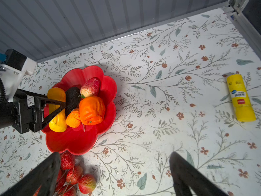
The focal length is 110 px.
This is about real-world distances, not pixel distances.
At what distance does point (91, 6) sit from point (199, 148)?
1.663ft

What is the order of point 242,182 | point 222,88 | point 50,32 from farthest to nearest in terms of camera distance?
point 50,32 → point 222,88 → point 242,182

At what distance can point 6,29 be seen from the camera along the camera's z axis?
1.236 feet

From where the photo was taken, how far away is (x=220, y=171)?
0.243 m

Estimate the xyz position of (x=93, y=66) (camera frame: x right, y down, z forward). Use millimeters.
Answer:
(-120, -96, 340)

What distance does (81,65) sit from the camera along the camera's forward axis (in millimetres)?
423

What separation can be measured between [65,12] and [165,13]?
0.375 m

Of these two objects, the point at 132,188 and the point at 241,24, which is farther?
the point at 241,24

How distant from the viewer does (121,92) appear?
34.6 centimetres

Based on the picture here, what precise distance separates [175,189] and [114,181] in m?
0.216

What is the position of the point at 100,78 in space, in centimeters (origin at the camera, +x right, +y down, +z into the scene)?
(-10.0, -5.9, 34.3)

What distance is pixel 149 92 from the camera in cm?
33.0

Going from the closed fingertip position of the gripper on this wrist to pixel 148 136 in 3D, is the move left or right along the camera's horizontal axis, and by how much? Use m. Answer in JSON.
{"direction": "right", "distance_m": 0.058}

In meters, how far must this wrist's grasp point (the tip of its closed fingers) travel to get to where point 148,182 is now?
0.207

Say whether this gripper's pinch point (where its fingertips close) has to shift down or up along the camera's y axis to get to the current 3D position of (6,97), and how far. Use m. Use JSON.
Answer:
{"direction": "up", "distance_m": 0.049}

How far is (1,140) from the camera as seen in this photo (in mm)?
354

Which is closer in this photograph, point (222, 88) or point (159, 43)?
point (222, 88)

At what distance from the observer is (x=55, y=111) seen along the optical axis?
0.245 meters

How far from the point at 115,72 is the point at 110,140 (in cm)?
21.0

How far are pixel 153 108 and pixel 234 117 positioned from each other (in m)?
0.168

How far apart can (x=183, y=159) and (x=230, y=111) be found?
0.266 m

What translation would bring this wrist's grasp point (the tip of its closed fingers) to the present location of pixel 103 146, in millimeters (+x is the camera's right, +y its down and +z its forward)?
(-61, 75, 199)

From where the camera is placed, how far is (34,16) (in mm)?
359

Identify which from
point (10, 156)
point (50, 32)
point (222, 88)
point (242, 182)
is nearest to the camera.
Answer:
point (242, 182)

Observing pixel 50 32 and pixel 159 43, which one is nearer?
pixel 159 43

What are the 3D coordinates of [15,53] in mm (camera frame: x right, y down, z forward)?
(-216, -79, 176)

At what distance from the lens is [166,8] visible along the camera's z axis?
41.7 cm
